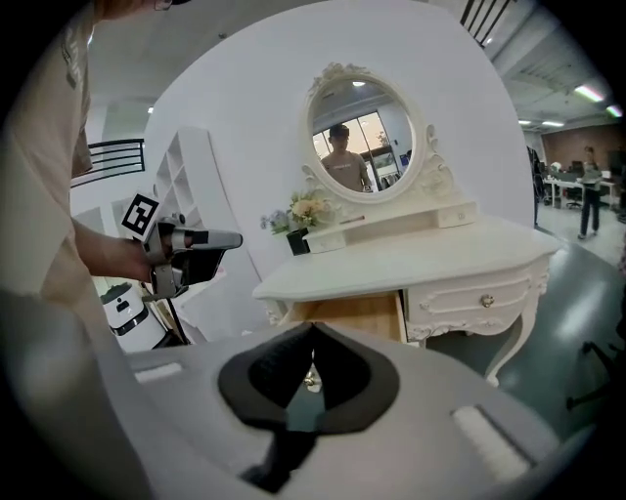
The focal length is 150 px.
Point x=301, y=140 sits 63 cm from the camera.
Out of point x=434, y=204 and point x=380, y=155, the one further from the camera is point x=380, y=155.
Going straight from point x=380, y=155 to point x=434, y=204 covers 33 cm.
